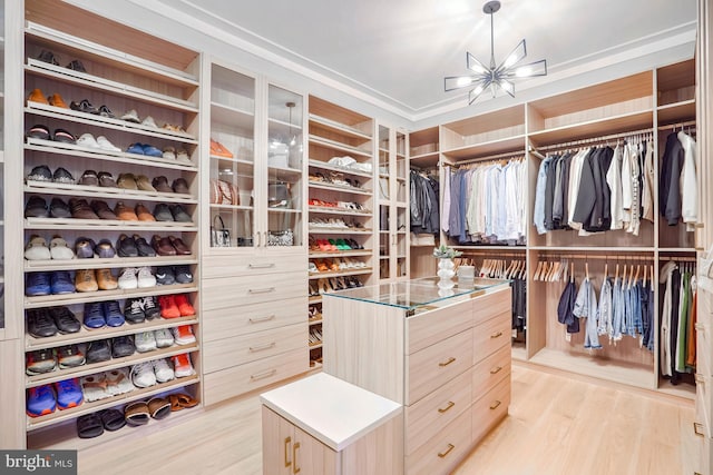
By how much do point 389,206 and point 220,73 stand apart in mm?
2042

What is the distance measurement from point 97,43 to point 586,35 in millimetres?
3514

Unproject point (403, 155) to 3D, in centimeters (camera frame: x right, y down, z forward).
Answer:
(56, -97, 391)

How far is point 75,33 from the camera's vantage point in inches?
79.4

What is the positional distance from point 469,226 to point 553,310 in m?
1.18

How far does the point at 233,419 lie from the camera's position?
217 cm

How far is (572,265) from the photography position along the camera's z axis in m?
3.11

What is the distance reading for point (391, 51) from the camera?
2.88 m

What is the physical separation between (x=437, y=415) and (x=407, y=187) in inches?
109

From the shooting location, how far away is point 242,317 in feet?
7.88

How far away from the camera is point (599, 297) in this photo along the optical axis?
9.62 ft

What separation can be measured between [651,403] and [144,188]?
3.78m

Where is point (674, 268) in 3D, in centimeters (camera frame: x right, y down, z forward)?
(238, 23, 249)

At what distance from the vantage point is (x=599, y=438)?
1947mm

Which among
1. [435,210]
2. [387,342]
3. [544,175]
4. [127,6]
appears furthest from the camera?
[435,210]

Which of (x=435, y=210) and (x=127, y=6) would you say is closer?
(x=127, y=6)

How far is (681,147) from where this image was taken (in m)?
2.38

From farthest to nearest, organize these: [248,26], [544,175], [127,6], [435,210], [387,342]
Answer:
[435,210]
[544,175]
[248,26]
[127,6]
[387,342]

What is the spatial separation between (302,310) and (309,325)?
21 cm

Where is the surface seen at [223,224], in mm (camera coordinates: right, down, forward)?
(-956, -96, 2393)

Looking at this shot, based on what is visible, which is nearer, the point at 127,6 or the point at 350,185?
the point at 127,6

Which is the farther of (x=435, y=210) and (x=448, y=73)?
(x=435, y=210)

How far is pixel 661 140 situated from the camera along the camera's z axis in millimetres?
2771
